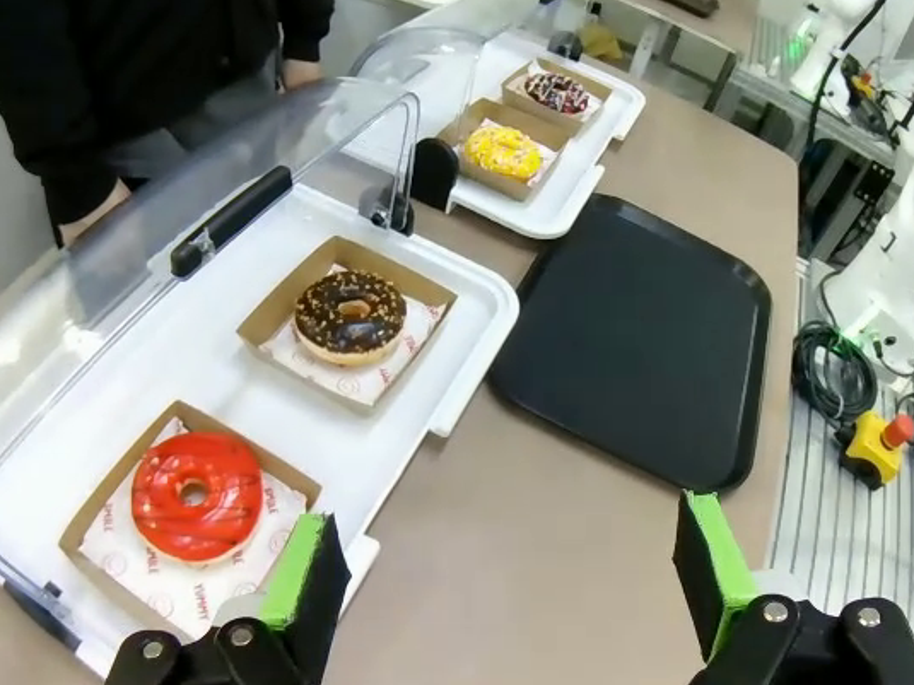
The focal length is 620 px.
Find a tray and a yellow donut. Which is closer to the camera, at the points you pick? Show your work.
Tray: pixel (636, 347), depth ≈ 59.0 cm
Yellow donut: pixel (503, 151), depth ≈ 69.6 cm
Comparison: 59.0 < 69.6
Closer: tray
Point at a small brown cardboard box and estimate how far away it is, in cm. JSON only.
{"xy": [195, 421], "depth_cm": 42.1}
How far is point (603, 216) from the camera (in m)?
0.716
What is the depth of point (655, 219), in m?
0.719
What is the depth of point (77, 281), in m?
0.283
